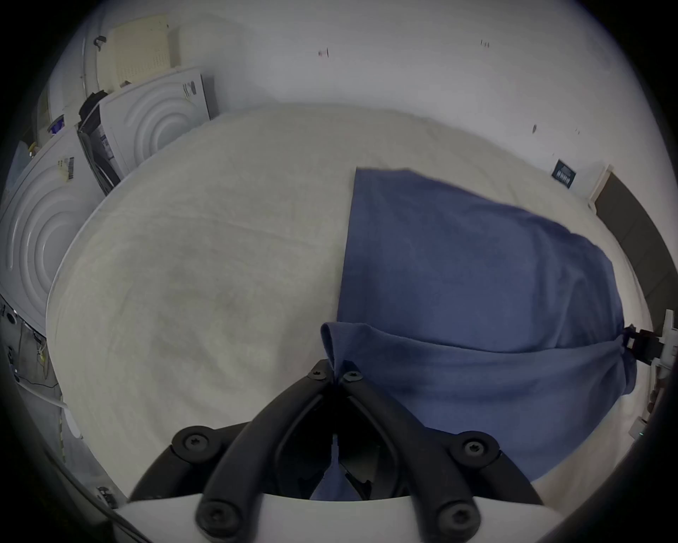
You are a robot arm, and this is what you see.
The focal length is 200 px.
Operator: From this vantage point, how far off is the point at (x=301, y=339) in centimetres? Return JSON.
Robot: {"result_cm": 12.7}
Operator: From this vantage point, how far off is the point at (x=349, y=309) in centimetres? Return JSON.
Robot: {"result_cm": 14.9}
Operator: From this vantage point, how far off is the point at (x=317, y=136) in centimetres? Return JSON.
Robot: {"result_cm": 33.0}
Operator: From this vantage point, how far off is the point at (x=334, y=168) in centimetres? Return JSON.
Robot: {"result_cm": 24.9}
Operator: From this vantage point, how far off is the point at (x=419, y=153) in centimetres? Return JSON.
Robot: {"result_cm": 30.8}
